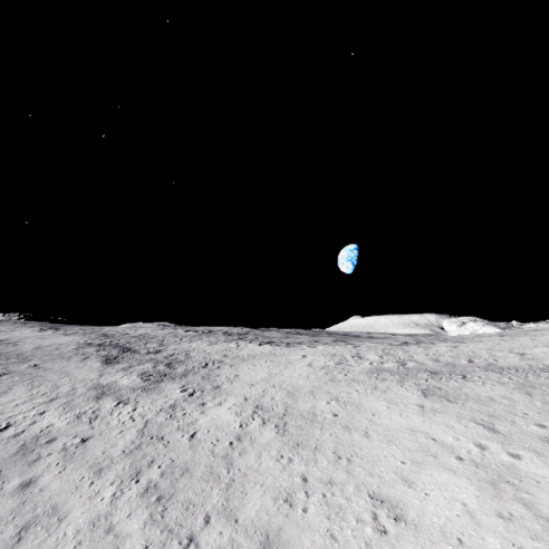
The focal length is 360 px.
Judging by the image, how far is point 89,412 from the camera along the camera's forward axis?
18.5 metres

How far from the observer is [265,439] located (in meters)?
14.1

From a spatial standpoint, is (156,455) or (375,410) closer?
(156,455)

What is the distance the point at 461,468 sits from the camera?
422 inches

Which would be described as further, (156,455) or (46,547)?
(156,455)

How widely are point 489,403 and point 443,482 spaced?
19.7ft

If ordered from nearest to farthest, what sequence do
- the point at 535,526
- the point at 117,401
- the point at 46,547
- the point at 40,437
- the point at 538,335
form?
the point at 535,526 → the point at 46,547 → the point at 40,437 → the point at 117,401 → the point at 538,335

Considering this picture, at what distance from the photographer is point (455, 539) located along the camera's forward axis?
8212 mm

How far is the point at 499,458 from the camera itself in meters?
10.9

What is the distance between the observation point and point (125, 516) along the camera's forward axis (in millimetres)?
10104

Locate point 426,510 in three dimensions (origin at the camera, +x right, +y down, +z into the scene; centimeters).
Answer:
(364, 569, 922)

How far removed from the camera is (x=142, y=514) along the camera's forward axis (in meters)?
10.1

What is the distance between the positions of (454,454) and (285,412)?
736 centimetres

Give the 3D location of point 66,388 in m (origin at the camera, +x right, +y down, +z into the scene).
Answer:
(-13.60, 7.44, 23.04)

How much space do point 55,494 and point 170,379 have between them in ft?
44.1

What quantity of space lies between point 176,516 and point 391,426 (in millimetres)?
8125

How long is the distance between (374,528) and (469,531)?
199cm

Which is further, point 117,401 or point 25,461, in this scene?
point 117,401

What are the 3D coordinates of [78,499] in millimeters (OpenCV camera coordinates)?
(-6000, 6839, 11011)

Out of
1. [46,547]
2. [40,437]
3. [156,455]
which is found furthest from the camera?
[40,437]

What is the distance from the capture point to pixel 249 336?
64846 mm

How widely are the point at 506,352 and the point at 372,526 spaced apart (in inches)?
709

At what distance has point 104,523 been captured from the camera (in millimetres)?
9847
